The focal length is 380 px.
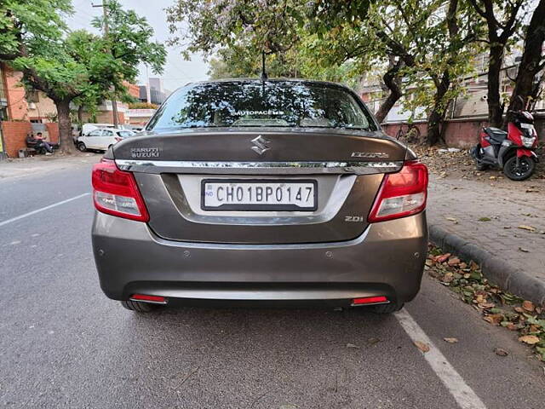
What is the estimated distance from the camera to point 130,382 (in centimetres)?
194

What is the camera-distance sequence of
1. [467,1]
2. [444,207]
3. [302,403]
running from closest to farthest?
[302,403], [444,207], [467,1]

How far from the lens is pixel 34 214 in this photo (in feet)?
19.2

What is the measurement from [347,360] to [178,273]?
1070 millimetres

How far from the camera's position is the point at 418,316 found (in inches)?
103

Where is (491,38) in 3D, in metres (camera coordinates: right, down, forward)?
(4.72, -3.56, 8.09)

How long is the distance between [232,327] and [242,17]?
4.66 metres

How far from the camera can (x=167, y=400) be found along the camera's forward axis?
1817 millimetres

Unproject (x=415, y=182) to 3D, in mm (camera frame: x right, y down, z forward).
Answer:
(741, -112, 1942)

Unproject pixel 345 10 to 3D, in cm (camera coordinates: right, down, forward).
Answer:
(79, -210, 407)

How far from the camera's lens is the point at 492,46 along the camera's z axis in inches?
307

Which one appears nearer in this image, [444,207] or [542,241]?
[542,241]

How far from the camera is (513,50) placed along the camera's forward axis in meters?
11.0

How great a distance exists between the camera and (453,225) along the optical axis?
14.4 ft

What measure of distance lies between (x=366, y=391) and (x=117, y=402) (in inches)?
47.6

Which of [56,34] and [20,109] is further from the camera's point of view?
[20,109]

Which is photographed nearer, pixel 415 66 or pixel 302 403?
pixel 302 403

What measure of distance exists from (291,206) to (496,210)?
14.1 feet

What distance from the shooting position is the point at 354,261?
6.10 feet

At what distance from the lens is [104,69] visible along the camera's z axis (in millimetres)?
17688

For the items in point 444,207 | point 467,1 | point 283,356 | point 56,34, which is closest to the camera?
point 283,356

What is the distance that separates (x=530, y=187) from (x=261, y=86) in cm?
585

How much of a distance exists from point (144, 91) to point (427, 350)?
66.8 meters
